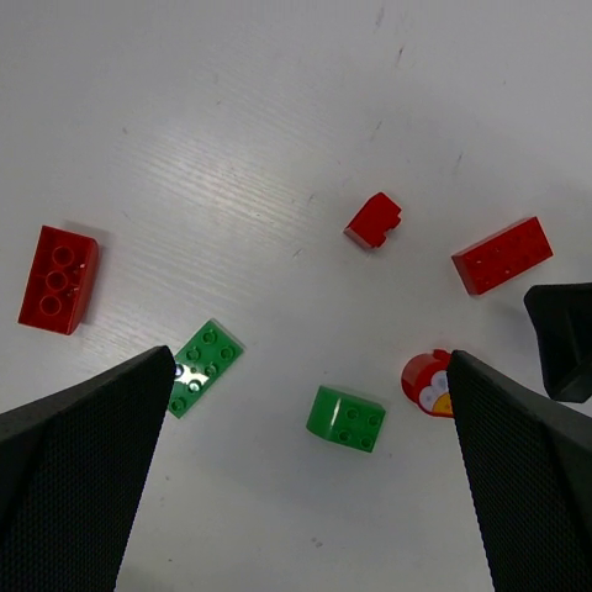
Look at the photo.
Taking its longest dimension, the green square brick at (348, 418) measures about 5.0 cm.
The span of the green square brick at (348, 418) from edge to edge is 3.4 cm.
In camera coordinates, the flat green brick at (204, 365) has a depth of 33.2 cm.
